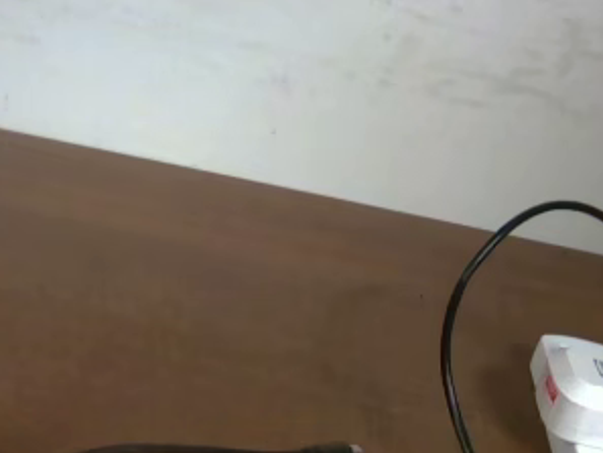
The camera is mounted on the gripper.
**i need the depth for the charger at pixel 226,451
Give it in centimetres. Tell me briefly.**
In camera coordinates, the charger at pixel 226,451 has a depth of 32.4 cm.

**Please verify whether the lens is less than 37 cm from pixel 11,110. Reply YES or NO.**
NO

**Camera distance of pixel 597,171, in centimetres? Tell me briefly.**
The camera sees pixel 597,171 at a depth of 59.4 cm.

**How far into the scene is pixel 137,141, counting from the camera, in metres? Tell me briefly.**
The range from the camera to pixel 137,141 is 0.636 m.

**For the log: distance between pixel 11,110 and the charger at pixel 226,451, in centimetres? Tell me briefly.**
The actual distance between pixel 11,110 and the charger at pixel 226,451 is close to 46.0 cm.

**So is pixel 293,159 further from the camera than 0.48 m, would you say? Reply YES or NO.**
YES

